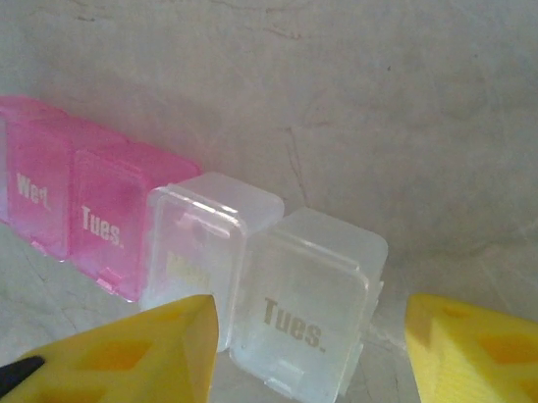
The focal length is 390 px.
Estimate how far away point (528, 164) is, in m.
0.082
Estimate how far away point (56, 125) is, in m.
0.118
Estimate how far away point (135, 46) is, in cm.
11.8
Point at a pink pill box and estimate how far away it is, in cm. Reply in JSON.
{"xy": [117, 176], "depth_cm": 10.0}
